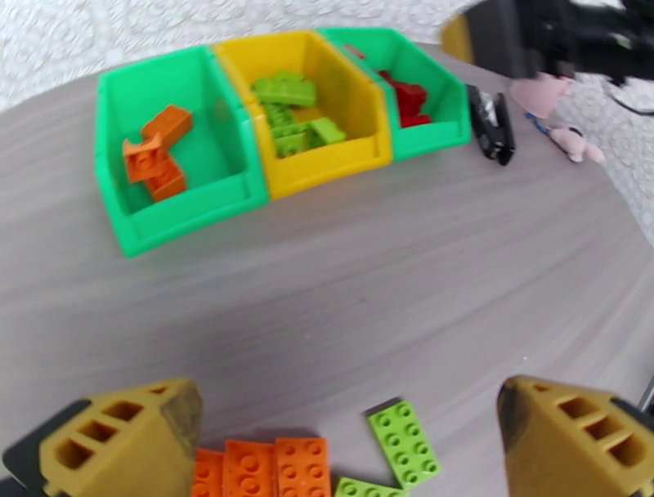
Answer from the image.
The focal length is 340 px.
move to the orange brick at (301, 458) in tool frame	left: 2.7 cm, down: 11.6 cm, forward: 3.5 cm
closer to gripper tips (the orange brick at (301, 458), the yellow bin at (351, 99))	orange brick
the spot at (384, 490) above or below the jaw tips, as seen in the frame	below
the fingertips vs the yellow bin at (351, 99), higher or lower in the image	lower
